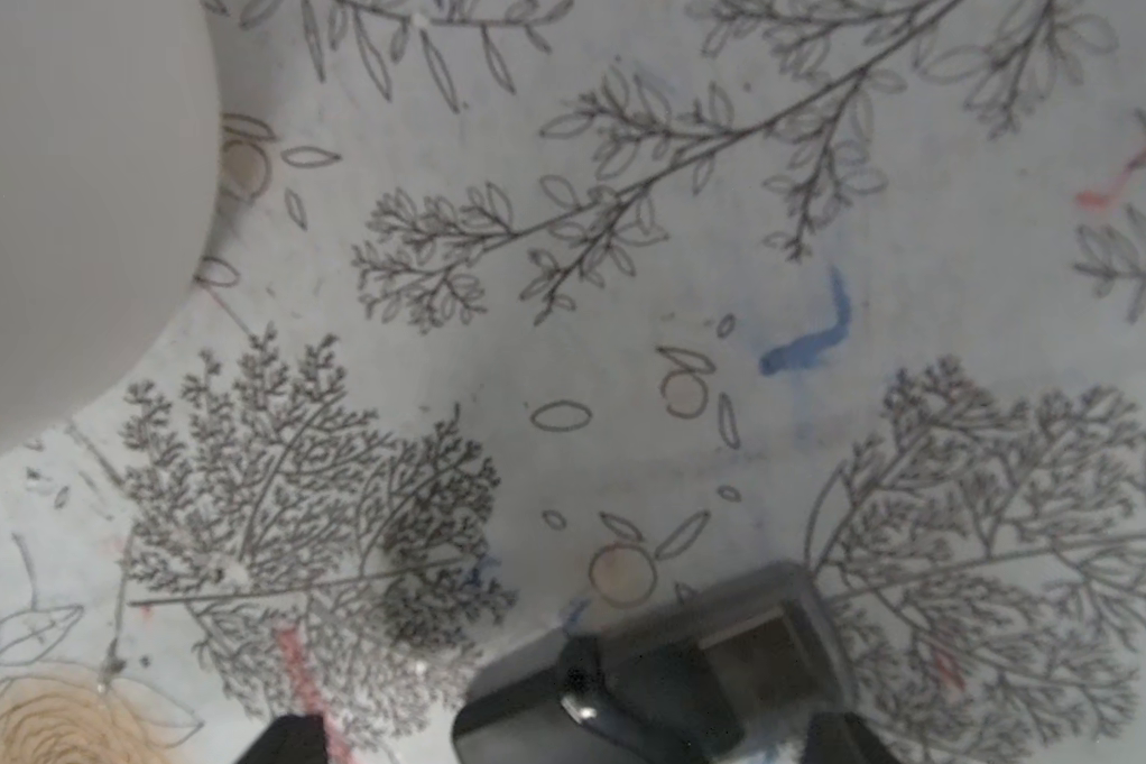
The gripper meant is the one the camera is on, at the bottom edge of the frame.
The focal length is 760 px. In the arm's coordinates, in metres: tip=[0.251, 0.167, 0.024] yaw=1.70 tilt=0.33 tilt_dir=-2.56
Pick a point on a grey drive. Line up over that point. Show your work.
Grey drive: at (644, 683)
Spot straight below the gripper: (574, 727)
Gap right in the picture ≈ 0.009 m
Gap up in the picture ≈ 0.006 m
Picture right, in the arm's axes = (cos(yaw), sin(yaw)) = (cos(1.70), sin(1.70)) = (-0.129, 0.992)
Picture up, in the arm's axes = (-sin(yaw), cos(yaw)) = (-0.992, -0.129)
Move = gap right * picture right + gap up * picture up = 0.009 * (-0.129, 0.992) + 0.006 * (-0.992, -0.129) = (-0.007, 0.008) m
New position = tip + move = (0.251, 0.167) + (-0.007, 0.008) = (0.244, 0.175) m
Distance to move = sqrt((-0.007)^2 + 0.008^2) = 0.011 m
Lined up to begin with (within 0.02 m)? 0.011 < 0.02, so yes
